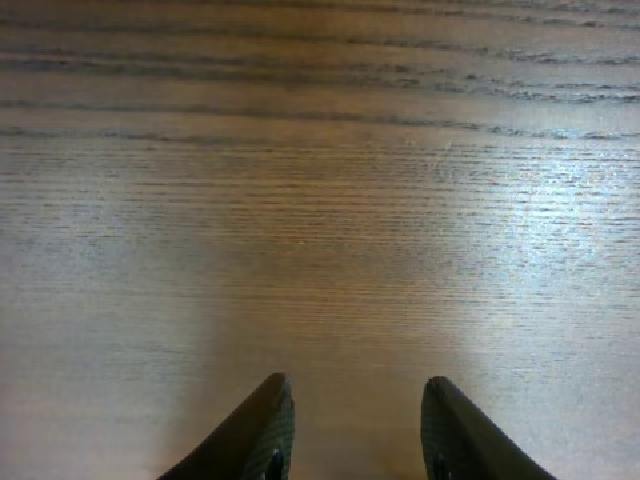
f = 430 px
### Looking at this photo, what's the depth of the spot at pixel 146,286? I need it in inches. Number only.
6.8

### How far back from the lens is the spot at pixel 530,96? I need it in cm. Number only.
10.8

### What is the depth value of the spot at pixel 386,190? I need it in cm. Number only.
13.2

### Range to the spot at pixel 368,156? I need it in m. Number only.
0.125

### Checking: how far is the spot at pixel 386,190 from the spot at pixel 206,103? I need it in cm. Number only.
5.7

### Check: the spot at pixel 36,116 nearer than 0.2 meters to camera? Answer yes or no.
Yes

